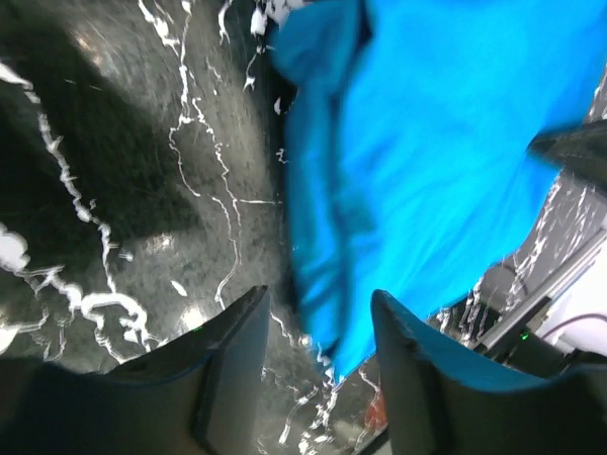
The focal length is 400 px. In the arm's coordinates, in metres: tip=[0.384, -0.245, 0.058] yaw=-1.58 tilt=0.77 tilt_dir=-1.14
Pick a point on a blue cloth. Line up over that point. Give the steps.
Blue cloth: pixel (415, 184)
Going straight down, the gripper lands at: (250, 242)
Offset right in the image ≈ 0.076 m
Offset up in the image ≈ 0.019 m
Image right, in the arm's axes = (cos(yaw), sin(yaw)) = (cos(-1.58), sin(-1.58)) = (-0.009, -1.000)
Image up, in the arm's axes = (-sin(yaw), cos(yaw)) = (1.000, -0.009)
Move = offset right × image right + offset up × image up = 0.076 × (-0.009, -1.000) + 0.019 × (1.000, -0.009) = (0.018, -0.076) m
New position = tip + move = (0.384, -0.245) + (0.018, -0.076) = (0.402, -0.321) m
Length of the move = √(0.018² + (-0.076)²) = 0.078 m
Lined up before the move (within 0.02 m)? 0.078 ≥ 0.02, so no
